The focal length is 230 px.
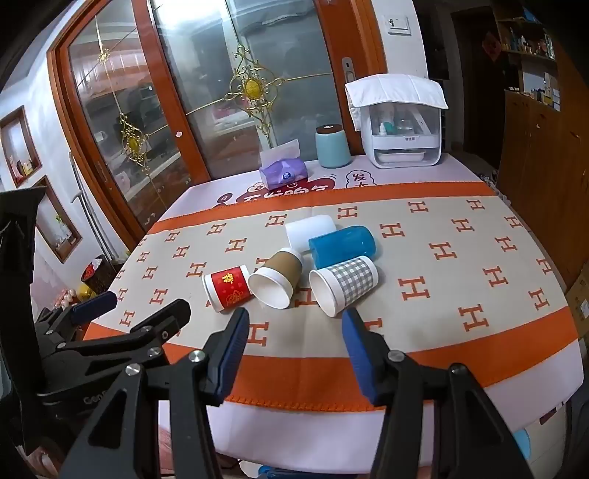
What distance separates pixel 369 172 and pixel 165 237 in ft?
2.213

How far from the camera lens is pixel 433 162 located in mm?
597

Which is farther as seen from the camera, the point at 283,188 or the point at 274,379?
the point at 283,188

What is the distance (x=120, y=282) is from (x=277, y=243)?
501 millimetres

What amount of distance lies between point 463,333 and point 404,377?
0.918ft

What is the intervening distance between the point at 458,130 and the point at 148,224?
3747 millimetres

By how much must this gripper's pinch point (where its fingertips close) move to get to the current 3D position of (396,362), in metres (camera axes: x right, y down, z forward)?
(0.038, 0.006, -0.055)

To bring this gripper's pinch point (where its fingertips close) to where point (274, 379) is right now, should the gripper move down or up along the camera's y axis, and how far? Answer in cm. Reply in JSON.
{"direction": "down", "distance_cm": 13.5}

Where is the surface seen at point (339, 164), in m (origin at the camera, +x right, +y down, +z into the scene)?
(0.147, -0.296, 0.698)

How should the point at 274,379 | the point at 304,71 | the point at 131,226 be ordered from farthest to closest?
the point at 131,226
the point at 304,71
the point at 274,379

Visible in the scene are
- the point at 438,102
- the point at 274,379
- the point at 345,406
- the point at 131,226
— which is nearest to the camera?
the point at 345,406

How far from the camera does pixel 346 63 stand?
1.809 ft

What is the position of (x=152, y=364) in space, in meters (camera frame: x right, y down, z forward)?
(-0.066, 0.051, 0.079)

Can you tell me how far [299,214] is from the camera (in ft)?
1.785

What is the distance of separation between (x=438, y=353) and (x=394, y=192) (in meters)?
0.414

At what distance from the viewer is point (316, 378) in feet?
0.861

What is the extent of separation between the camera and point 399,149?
58.0 cm

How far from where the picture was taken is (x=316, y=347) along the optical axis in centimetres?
29.7

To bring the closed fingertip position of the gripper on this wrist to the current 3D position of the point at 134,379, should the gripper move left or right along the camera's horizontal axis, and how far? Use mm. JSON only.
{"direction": "left", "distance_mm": 61}

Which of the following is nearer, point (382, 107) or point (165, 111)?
point (382, 107)

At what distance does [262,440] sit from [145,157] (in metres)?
1.217

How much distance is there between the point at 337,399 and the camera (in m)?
0.236

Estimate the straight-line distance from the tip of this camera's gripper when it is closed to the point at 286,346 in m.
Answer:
0.204

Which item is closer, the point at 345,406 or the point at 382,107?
the point at 345,406

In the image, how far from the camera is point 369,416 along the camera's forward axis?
0.209 metres

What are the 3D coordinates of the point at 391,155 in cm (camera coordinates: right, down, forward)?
(29.8, -30.3, 60.4)

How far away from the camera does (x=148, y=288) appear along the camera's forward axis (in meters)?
0.470
